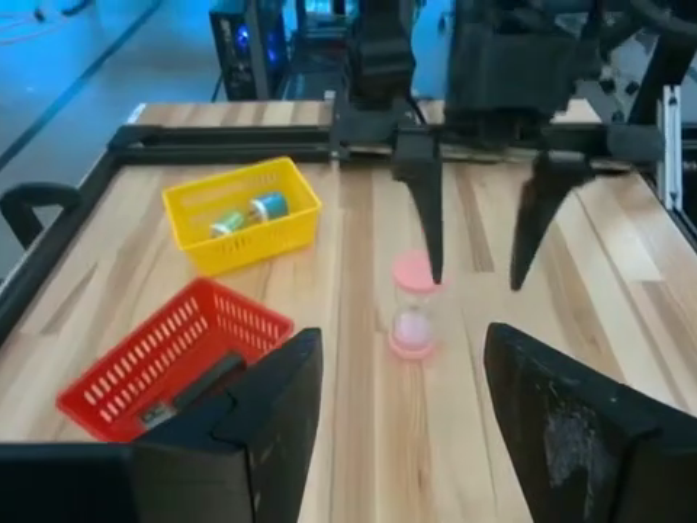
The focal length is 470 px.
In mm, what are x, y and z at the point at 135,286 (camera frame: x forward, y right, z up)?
(509, -226, -27)

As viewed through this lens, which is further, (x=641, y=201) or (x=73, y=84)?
(x=73, y=84)

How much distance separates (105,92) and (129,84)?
5.75 inches

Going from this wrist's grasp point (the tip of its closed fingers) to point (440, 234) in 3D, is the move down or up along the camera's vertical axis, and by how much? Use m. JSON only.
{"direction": "up", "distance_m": 0.036}

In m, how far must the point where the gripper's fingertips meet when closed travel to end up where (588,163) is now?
0.21

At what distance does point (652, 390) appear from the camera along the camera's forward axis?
392 millimetres

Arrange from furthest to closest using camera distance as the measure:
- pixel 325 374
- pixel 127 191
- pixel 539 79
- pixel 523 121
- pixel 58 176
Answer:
1. pixel 58 176
2. pixel 127 191
3. pixel 325 374
4. pixel 523 121
5. pixel 539 79

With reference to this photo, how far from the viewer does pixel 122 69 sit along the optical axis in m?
2.99

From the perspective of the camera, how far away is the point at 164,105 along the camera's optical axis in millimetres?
778

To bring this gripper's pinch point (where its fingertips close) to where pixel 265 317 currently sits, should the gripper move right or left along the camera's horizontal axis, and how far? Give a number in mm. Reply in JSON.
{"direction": "left", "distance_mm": 86}

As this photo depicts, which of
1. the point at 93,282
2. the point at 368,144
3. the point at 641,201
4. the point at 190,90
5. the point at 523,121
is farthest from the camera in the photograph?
the point at 190,90

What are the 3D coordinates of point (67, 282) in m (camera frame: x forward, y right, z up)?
(0.518, -0.304, -0.023)

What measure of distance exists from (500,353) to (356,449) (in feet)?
1.01

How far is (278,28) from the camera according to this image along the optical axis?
2.32m

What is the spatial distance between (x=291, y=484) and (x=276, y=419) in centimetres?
1.7

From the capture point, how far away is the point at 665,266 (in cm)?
49.4

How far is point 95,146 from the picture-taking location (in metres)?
2.36

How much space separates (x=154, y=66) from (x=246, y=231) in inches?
118.58

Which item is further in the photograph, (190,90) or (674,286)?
(190,90)

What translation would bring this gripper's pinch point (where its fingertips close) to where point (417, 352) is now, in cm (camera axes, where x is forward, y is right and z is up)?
(31.5, 4.9, -6.2)

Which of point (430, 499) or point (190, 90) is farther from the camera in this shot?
point (190, 90)

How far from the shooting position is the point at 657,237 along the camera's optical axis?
1.731 ft

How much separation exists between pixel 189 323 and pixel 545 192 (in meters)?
0.33

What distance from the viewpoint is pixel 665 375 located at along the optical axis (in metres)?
0.40

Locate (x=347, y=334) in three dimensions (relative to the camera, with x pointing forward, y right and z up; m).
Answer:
(0.452, 0.000, -0.070)

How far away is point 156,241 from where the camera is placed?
0.56m

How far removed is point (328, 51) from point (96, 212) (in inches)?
87.26
